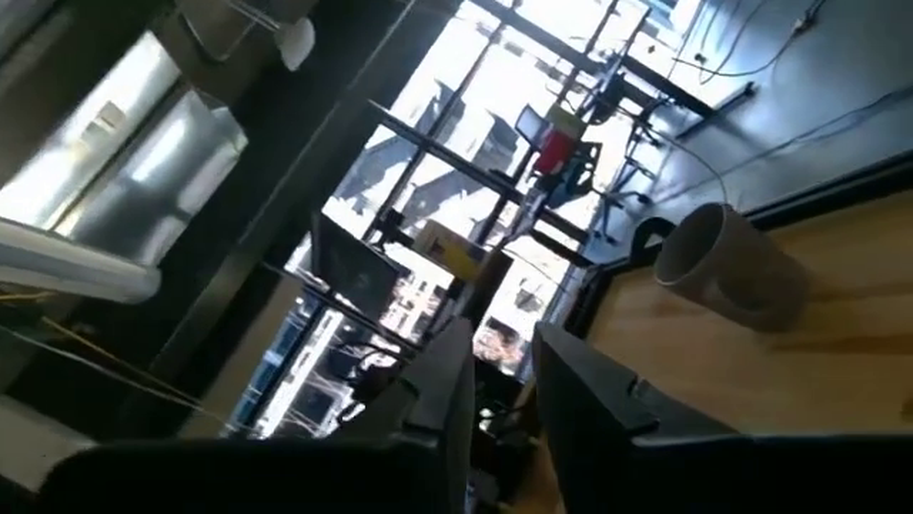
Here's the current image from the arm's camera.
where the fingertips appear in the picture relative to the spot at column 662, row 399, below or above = above
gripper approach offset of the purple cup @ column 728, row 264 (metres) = 0.249
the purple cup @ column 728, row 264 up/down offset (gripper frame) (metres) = down: 0.079
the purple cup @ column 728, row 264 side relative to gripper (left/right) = right
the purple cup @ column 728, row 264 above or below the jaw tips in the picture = above
